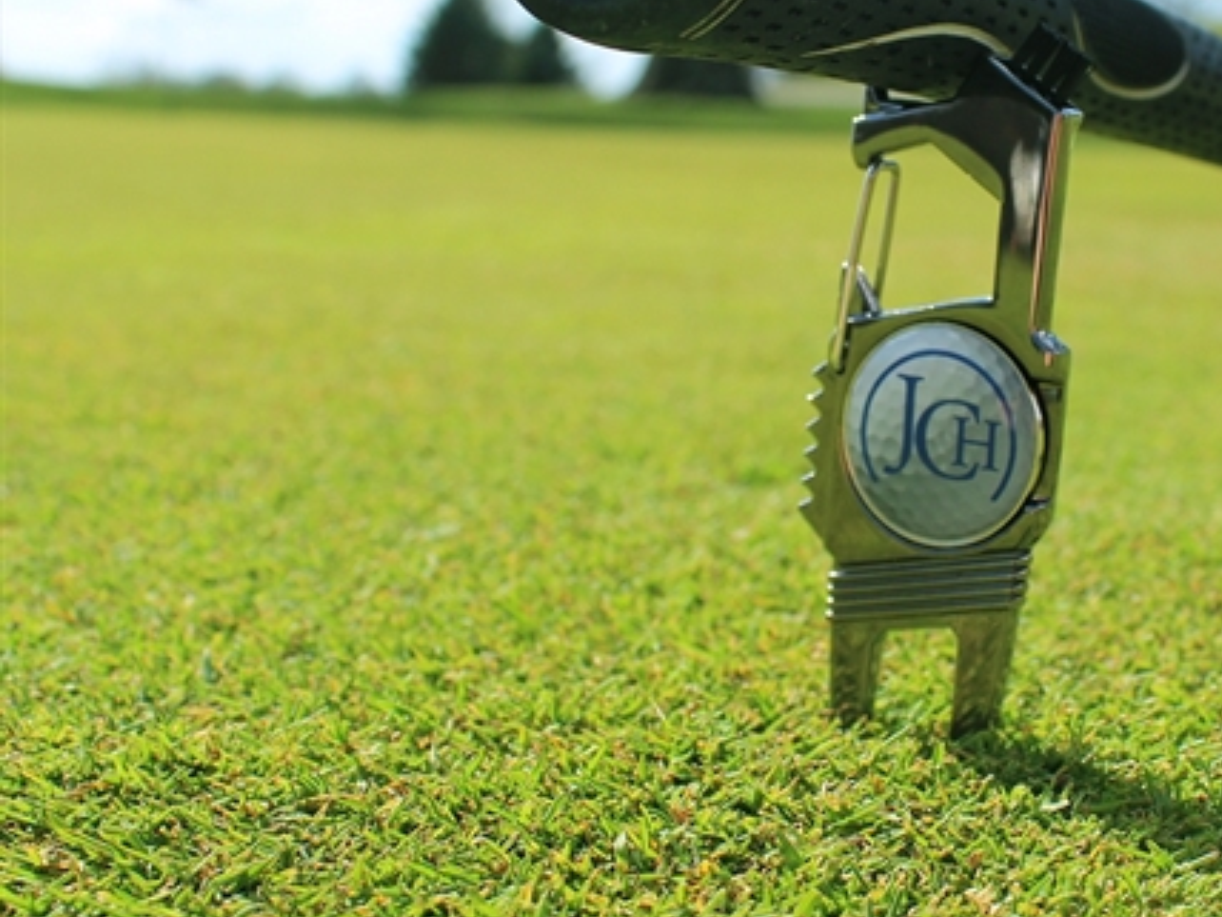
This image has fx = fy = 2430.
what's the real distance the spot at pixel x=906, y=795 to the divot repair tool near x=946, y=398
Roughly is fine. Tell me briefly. Roughly 5 cm.
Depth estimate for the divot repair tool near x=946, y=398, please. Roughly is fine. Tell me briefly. Around 29 cm.
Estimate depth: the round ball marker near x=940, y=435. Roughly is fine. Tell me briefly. I'd estimate 29 cm.
